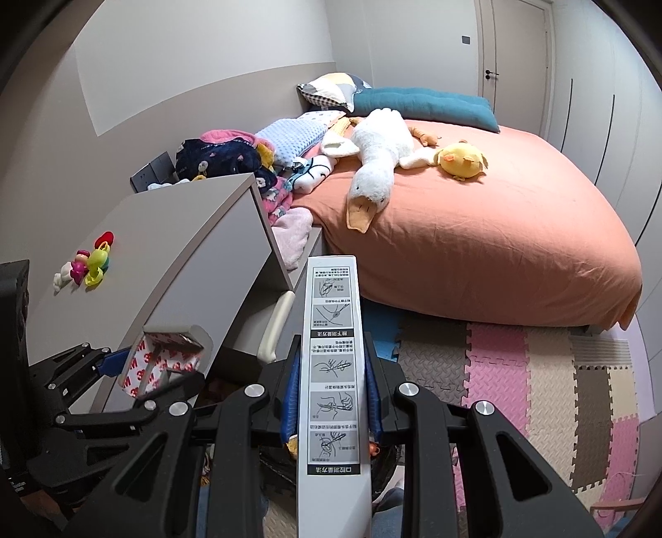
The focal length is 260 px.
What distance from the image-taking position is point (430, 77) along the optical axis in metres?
1.924

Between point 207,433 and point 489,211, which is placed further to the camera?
point 489,211

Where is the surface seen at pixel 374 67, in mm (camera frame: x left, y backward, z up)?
(-443, -1988, 2268)

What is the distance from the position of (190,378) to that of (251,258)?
0.342 metres

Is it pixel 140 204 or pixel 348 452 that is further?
pixel 140 204

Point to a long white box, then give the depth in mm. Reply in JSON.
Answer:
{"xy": [333, 360], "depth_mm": 98}

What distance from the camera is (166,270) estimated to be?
26.4 cm

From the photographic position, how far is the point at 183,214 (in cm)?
35.3

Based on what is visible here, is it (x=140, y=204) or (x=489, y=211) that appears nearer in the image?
(x=140, y=204)

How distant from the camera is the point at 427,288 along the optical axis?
0.859 m

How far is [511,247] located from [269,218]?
77.1 cm

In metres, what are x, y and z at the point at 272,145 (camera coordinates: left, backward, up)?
(0.213, -0.790, 0.471)

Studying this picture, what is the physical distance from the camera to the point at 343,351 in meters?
0.101

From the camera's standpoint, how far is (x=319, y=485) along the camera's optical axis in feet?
0.213

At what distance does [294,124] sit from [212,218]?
91.9 centimetres

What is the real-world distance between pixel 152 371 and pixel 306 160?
883 millimetres

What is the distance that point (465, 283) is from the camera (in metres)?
0.796

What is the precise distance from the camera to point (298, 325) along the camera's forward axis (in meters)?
0.696
